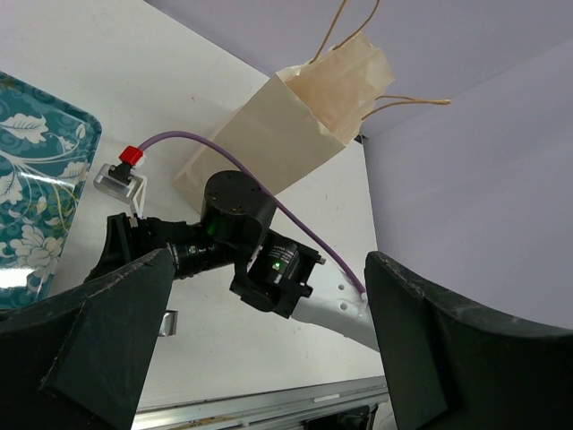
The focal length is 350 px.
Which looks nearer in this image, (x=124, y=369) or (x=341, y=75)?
(x=124, y=369)

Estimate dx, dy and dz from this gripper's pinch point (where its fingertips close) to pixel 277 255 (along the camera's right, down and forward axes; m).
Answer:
(0.002, 0.025, 0.241)

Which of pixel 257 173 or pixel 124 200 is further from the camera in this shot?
pixel 257 173

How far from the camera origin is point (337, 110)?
0.48m

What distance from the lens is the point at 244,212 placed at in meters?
0.33

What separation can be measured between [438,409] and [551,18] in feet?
3.16

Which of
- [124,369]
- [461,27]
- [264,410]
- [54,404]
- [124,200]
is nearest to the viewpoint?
[54,404]

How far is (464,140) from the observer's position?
91.8 centimetres

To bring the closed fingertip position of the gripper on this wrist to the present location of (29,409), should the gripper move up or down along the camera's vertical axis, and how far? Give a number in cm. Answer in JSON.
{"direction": "down", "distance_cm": 2.2}

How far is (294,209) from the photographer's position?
793mm

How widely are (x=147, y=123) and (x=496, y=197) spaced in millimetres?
788

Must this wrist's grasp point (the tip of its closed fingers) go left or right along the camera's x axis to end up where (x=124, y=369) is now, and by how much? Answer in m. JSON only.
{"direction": "left", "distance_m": 0.042}

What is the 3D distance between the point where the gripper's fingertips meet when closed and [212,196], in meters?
0.20

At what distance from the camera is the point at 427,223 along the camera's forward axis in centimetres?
94.5

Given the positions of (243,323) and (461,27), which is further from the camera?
(461,27)

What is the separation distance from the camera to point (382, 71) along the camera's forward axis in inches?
22.52

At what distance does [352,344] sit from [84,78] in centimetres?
73.5

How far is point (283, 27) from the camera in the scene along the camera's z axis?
2.458 ft

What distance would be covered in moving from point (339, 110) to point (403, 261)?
0.61 m

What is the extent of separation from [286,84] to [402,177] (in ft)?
2.35

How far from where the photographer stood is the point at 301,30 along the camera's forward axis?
75.4 centimetres

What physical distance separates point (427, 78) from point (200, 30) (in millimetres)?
569

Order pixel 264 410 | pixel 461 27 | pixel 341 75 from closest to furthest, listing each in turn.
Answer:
pixel 341 75 → pixel 264 410 → pixel 461 27

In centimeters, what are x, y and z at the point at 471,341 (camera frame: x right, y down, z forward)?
(3.6, 2.3, 6.6)

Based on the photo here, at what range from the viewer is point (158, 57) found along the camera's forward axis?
0.65 meters

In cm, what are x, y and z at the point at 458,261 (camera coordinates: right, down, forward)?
(44.5, 10.6, 86.7)

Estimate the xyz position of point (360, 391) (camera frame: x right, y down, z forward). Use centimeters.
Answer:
(17.8, 38.4, 77.2)
